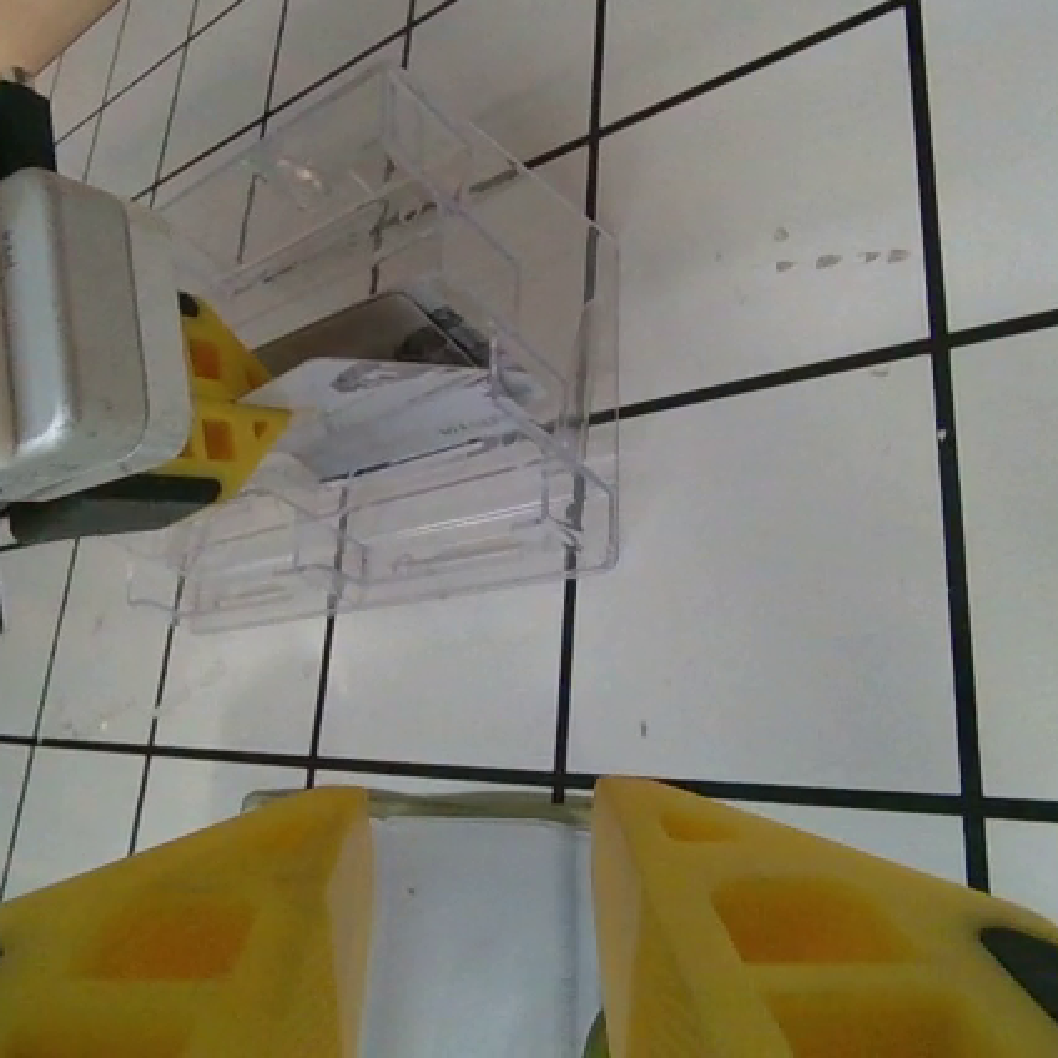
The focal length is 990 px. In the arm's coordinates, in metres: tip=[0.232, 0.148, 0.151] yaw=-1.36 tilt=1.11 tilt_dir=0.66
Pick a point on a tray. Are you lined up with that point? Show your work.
Tray: pixel (482, 537)
Going straight down, the gripper lands at: (967, 895)
Error right in the image ~ -0.114 m
Error up in the image ~ 0.106 m
Image right, in the arm's axes = (cos(yaw), sin(yaw)) = (cos(-1.36), sin(-1.36)) = (0.209, -0.978)
Image up, in the arm's axes = (-sin(yaw), cos(yaw)) = (0.978, 0.209)
Move = error right * image right + error up * image up = -0.114 * (0.209, -0.978) + 0.106 * (0.978, 0.209) = (0.080, 0.134) m
Target = tip + move = (0.232, 0.148) + (0.080, 0.134) = (0.312, 0.282) m
Length of the move = sqrt(0.080**2 + 0.134**2) = 0.156 m
Lined up (within 0.02 m)? 0.156 >= 0.02, so no
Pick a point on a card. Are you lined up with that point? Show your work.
Card: pixel (385, 395)
Going straight down, the gripper lands at: (967, 895)
Error right in the image ~ -0.094 m
Error up in the image ~ 0.121 m
Image right, in the arm's axes = (cos(yaw), sin(yaw)) = (cos(-1.36), sin(-1.36)) = (0.209, -0.978)
Image up, in the arm's axes = (-sin(yaw), cos(yaw)) = (0.978, 0.209)
Move = error right * image right + error up * image up = -0.094 * (0.209, -0.978) + 0.121 * (0.978, 0.209) = (0.099, 0.117) m
Target = tip + move = (0.232, 0.148) + (0.099, 0.117) = (0.331, 0.265) m
Length of the move = sqrt(0.099**2 + 0.117**2) = 0.153 m
Lined up (within 0.02 m)? 0.153 >= 0.02, so no
